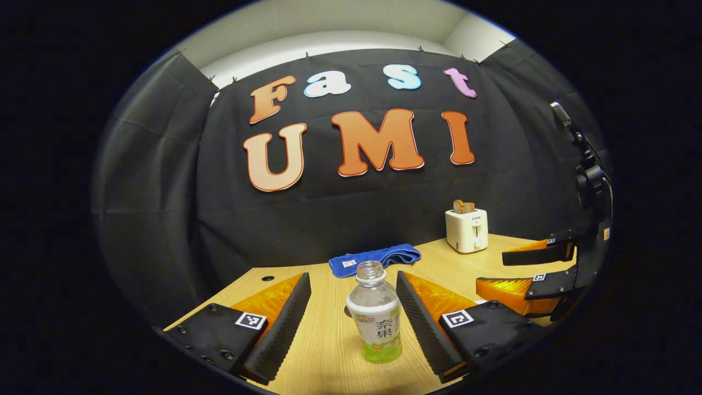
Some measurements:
camera to pixel [311, 199] distance pls Answer: 62.9 centimeters.
distance camera pixel [349, 160] Answer: 61.9 centimeters.
Give the depth of pixel [483, 142] relative to the camera. Answer: 62.7 centimeters.
I want to know how far pixel [303, 180] is from the camera. Answer: 62.9 centimeters.
What is the depth value of pixel [214, 186]? Answer: 64.2 centimeters.
Can you tell how far pixel [232, 172] is from the camera? Answer: 65.5 centimeters.
How far does the camera sit from pixel [207, 187]? Answer: 63.4 centimeters.
How far are pixel [311, 199] and pixel [214, 186] from each other? Answer: 50.3 centimeters.
